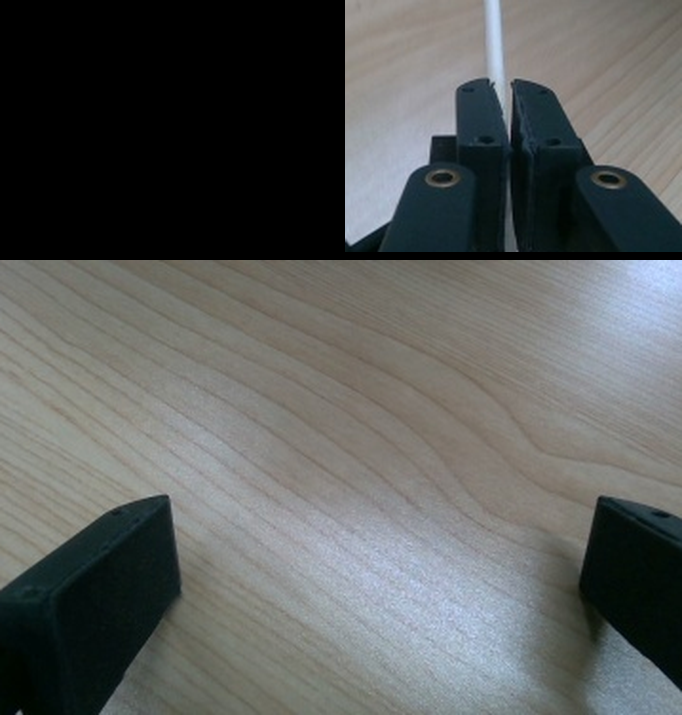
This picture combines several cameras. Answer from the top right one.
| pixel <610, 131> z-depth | 263 millimeters |
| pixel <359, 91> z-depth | 234 millimeters |
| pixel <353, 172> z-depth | 214 millimeters |
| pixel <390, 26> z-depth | 258 millimeters |
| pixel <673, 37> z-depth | 311 millimeters |
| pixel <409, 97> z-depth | 240 millimeters |
